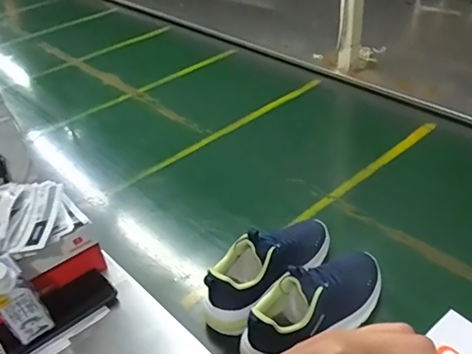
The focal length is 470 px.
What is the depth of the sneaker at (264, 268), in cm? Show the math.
Edge pixels: (206, 323), (323, 222)
Physical span across the line of sight ≈ 23.2 cm
Apparent span = √((323 − 206)² + (323 − 222)²) = 155 px
Distance = focal length × physical span / apparent span = 470 × 23.2 / 155 = 70.3 cm
